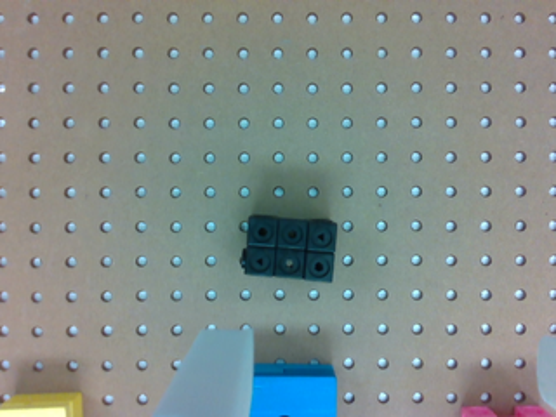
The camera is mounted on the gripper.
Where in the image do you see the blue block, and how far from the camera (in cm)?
297,391, 36 cm
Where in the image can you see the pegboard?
417,131
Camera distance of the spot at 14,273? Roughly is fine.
Close to 39 cm.
